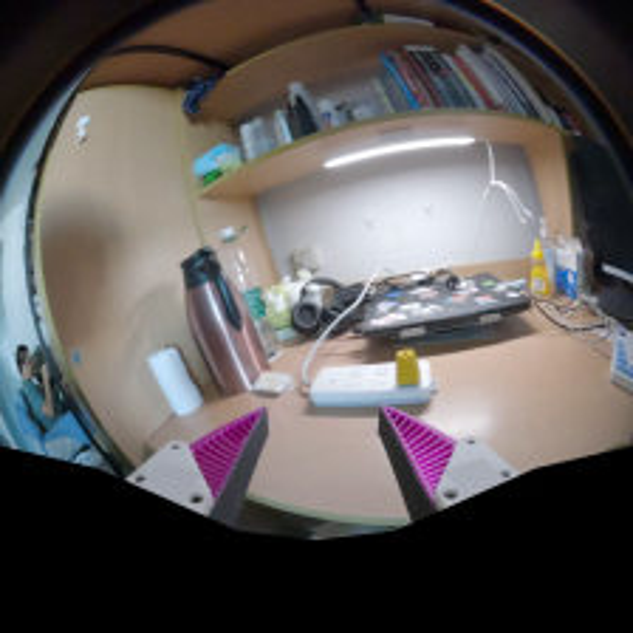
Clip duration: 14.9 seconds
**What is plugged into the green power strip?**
The strip is white; a yellow plug is in it.

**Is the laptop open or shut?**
The laptop is shut.

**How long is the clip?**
14.9 seconds

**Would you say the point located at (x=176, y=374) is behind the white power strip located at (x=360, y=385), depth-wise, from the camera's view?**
Yes

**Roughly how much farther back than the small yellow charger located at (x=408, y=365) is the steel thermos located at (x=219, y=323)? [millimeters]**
About 125 millimetres

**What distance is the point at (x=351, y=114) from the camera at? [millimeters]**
About 425 millimetres

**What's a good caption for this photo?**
A gripper reaches towards a cluttered desk beneath a lit bookshelf.

